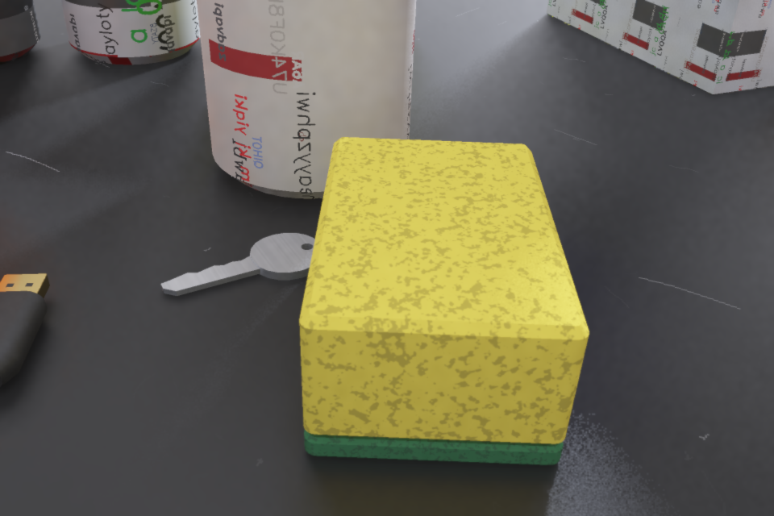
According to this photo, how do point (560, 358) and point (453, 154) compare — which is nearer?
point (560, 358)

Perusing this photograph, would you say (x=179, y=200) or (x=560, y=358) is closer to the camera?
(x=560, y=358)

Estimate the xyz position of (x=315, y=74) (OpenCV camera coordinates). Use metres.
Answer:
(-0.023, -0.060, 0.246)

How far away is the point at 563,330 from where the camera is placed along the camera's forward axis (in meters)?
0.154

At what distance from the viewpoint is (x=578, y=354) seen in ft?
0.511

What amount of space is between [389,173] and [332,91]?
0.184 feet

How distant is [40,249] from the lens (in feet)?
0.800

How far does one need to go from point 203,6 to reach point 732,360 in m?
0.198

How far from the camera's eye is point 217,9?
0.803 ft

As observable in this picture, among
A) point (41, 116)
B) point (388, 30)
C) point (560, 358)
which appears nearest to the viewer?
point (560, 358)

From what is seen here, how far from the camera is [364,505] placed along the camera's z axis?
6.45 inches

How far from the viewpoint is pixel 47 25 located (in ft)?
1.453

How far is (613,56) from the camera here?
0.429 metres

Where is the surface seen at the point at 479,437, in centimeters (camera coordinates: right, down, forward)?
(2.1, 4.0, 16.9)

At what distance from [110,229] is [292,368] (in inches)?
3.80

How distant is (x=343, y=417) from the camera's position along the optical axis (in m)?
0.167

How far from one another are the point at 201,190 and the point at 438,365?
154mm
